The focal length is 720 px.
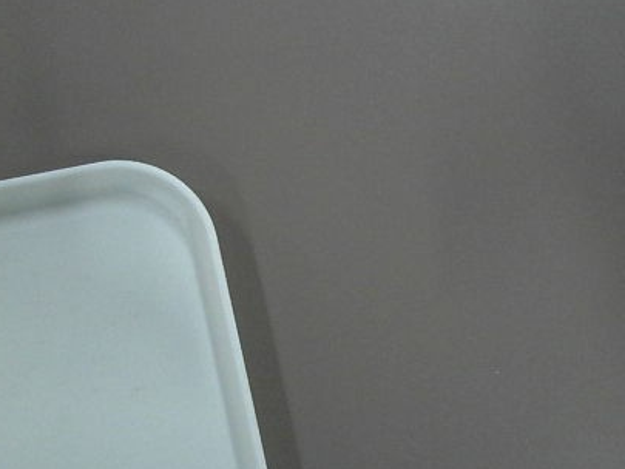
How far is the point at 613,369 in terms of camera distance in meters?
0.286

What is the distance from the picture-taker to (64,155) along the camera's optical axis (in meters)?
0.268

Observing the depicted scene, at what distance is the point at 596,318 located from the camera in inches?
11.29

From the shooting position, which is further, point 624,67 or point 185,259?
point 624,67

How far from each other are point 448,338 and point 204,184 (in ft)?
0.364

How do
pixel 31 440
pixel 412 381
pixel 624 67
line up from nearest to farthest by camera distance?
pixel 31 440 → pixel 412 381 → pixel 624 67

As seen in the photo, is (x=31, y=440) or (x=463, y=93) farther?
(x=463, y=93)

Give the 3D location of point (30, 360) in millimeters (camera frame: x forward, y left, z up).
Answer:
(257, 100, -44)

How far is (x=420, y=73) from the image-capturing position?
288 millimetres

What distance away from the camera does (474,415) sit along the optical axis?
27.7 centimetres

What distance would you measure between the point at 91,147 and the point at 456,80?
5.71 inches

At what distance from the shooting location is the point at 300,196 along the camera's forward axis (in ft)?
0.908

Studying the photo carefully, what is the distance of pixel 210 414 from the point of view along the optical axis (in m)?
0.262

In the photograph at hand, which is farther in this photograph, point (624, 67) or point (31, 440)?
point (624, 67)

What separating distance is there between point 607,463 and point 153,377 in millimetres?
178

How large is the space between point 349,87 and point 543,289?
0.112 metres

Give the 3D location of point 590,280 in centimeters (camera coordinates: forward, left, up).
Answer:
(28.8, -11.2, -1.8)

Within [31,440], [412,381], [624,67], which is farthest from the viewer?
[624,67]

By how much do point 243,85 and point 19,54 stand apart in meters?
0.084

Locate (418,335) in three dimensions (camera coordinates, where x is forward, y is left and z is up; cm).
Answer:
(27.7, -4.1, -3.9)

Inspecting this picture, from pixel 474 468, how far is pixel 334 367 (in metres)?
0.066

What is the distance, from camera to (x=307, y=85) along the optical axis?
11.09 inches

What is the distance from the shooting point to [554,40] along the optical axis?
29.7 centimetres
